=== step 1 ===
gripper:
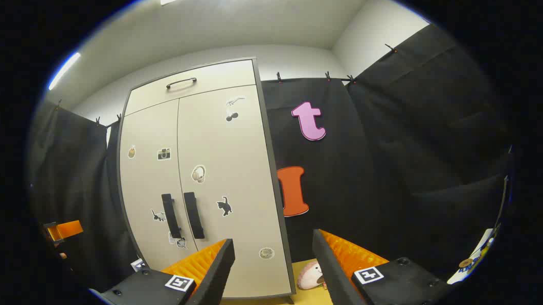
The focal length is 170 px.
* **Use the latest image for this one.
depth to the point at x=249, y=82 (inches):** 20.3
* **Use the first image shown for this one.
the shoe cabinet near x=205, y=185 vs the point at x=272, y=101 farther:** point at x=272, y=101
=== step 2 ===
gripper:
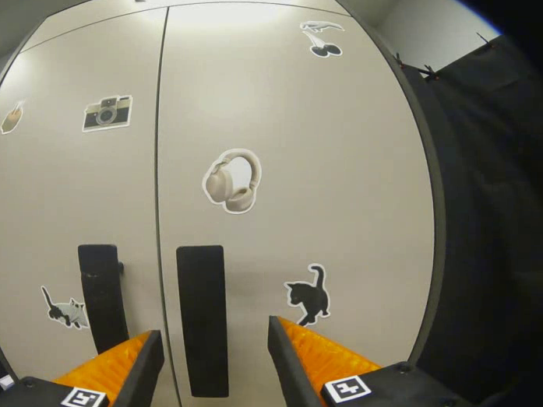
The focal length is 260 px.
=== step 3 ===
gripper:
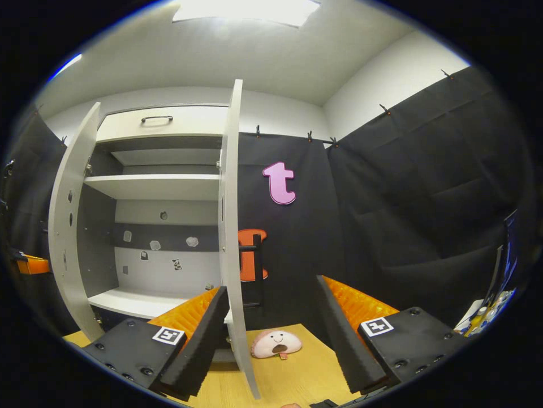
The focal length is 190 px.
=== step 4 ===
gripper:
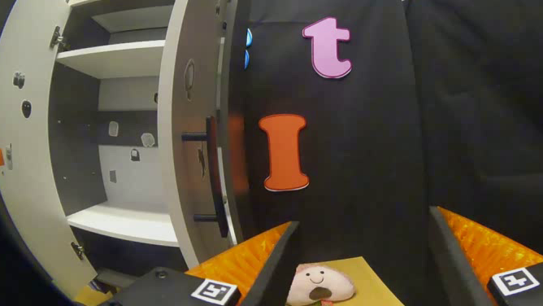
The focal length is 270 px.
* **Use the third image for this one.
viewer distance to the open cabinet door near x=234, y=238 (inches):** 5.1
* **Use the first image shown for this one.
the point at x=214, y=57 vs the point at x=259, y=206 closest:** point at x=259, y=206
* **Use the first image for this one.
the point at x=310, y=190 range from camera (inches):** 35.1
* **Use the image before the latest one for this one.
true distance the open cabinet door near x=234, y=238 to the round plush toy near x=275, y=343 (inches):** 15.1
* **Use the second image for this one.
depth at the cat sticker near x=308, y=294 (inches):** 7.8
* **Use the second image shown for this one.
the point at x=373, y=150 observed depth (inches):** 8.8
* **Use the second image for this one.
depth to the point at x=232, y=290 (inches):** 7.4
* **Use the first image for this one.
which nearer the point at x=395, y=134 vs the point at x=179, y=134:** point at x=179, y=134
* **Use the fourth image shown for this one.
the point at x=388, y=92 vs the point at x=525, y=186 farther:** point at x=388, y=92
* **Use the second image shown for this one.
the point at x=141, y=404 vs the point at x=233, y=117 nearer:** point at x=141, y=404
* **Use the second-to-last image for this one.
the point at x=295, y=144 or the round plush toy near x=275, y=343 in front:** round plush toy near x=275, y=343
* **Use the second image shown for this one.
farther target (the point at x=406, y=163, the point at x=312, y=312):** point at x=406, y=163
